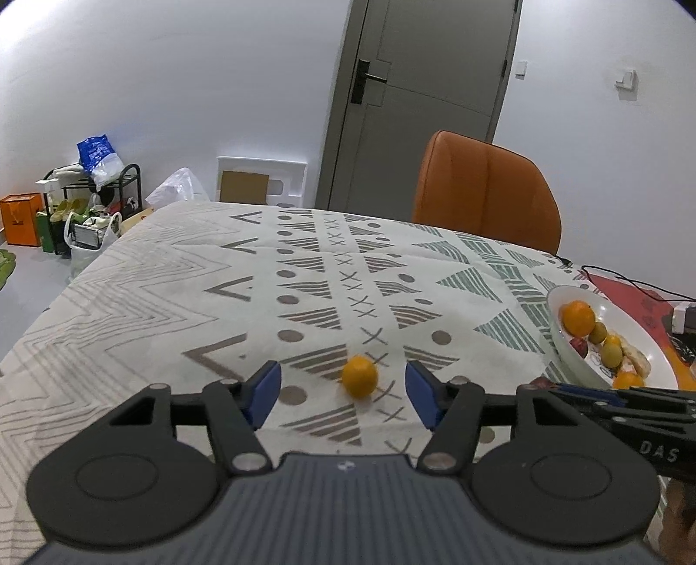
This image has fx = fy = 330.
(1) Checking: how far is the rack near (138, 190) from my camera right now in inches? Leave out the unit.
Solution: 56.8
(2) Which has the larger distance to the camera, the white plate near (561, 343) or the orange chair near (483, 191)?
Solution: orange chair
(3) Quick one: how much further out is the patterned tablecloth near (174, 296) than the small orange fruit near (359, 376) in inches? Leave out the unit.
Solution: 1.9
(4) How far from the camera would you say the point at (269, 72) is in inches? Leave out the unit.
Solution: 49.7
